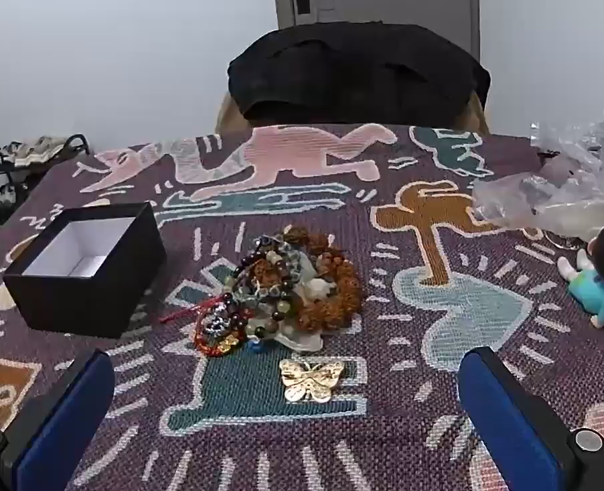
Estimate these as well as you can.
**Question:** From the camera, how far is pixel x=560, y=214 (cm)?
**Answer:** 30.0cm

**Question:** What's the distance to pixel x=371, y=25 from the camera position (cm)?
**Answer:** 75.5cm

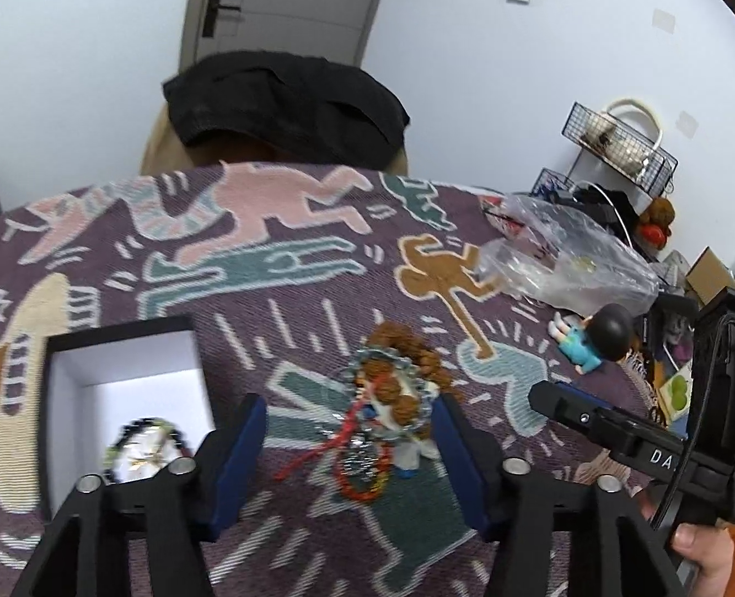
**Question:** From the camera, how far is pixel x=133, y=366 (cm)?
**Answer:** 18.6cm

**Question:** What's the distance to pixel x=302, y=547 from the camera position (cm)?
**Answer:** 15.7cm

